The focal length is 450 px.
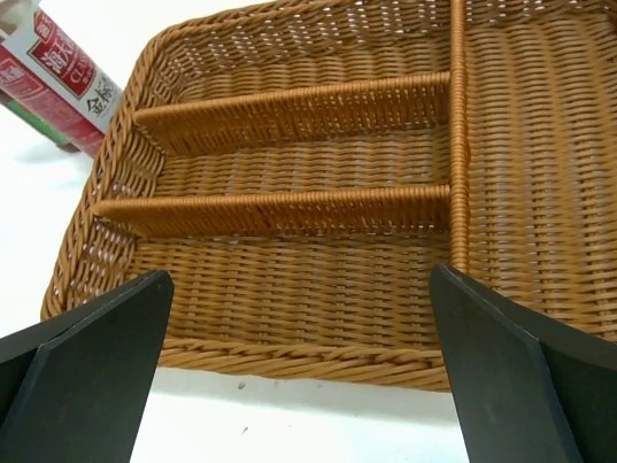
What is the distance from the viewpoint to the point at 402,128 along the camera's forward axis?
32.9 cm

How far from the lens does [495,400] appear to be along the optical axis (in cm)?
9.7

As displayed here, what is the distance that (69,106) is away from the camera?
1.146 ft

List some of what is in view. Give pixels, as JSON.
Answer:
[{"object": "black-capped clear glass bottle", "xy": [41, 77]}]

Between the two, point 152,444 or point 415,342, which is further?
point 152,444

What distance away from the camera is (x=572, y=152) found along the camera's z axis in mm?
283

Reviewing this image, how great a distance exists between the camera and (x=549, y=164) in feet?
0.931

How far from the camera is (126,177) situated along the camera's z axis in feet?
1.186

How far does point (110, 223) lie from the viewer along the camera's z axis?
1.124ft

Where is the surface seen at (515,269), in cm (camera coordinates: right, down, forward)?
(12.2, 2.2, 26.4)

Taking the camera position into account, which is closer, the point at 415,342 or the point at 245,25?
the point at 415,342

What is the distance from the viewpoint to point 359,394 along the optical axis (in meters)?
0.273

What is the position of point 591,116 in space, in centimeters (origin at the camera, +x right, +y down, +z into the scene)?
(18.5, -7.5, 28.8)

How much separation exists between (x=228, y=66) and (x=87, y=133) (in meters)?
0.140

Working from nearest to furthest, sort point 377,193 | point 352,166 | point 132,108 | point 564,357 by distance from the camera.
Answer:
point 564,357 → point 377,193 → point 352,166 → point 132,108

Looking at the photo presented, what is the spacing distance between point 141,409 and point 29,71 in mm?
296

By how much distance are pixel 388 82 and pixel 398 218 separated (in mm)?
92

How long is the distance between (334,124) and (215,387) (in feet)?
0.671
